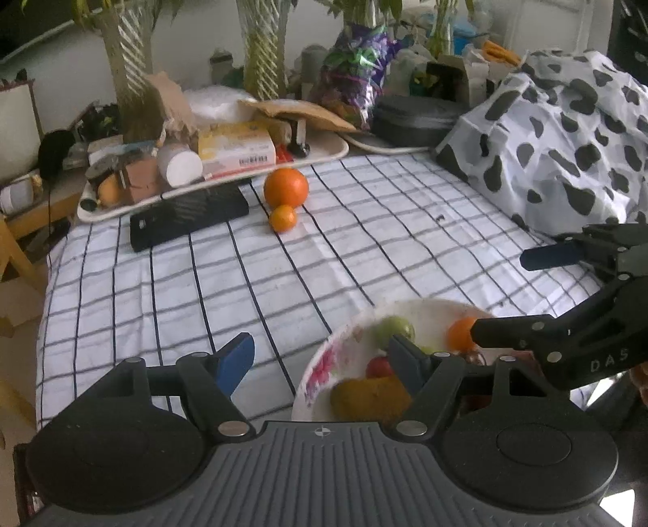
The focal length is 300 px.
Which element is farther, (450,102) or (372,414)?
(450,102)

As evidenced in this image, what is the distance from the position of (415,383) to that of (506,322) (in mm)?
82

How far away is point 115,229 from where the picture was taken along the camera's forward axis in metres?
0.315

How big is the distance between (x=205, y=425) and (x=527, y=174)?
0.514m

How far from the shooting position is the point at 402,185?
40.7cm

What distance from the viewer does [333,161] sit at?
439 millimetres

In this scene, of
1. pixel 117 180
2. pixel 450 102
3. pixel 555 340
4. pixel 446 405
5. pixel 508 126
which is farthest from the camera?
pixel 450 102

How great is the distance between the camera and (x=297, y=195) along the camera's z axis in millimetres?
326

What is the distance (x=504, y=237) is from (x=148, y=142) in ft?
1.838

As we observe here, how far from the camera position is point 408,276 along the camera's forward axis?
11.39 inches

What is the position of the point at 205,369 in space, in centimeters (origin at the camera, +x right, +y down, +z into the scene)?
(-3.8, 3.3, 9.1)

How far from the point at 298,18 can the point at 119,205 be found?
0.900 meters

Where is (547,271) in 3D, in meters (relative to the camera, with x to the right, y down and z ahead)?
(0.286, 0.002, 0.303)

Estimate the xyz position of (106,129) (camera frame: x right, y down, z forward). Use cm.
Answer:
(-48.1, -31.4, 49.2)

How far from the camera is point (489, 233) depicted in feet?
1.136

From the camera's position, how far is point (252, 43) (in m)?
0.400

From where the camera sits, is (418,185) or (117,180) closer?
(117,180)

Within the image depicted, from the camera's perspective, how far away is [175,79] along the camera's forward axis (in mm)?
734

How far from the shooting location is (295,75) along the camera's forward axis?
750 millimetres

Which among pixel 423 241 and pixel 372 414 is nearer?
pixel 372 414

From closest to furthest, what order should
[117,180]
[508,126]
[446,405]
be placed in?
[446,405], [117,180], [508,126]

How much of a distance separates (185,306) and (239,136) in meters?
0.285

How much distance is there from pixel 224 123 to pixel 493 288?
450 millimetres
